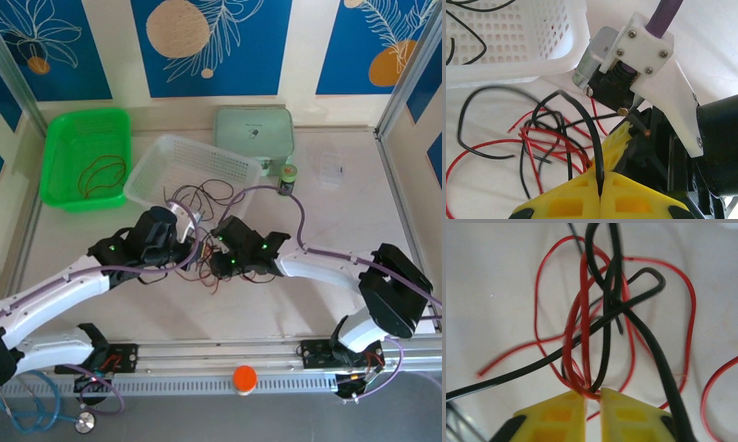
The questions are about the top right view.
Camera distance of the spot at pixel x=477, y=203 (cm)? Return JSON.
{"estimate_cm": 21.9}
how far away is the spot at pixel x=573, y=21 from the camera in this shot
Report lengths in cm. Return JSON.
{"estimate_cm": 19.7}
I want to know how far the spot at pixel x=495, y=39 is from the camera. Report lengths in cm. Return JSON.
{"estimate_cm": 26.7}
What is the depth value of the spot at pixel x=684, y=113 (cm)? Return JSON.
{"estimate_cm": 11.1}
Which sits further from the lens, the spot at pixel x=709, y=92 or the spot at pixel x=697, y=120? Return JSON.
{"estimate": "spot at pixel x=709, y=92"}
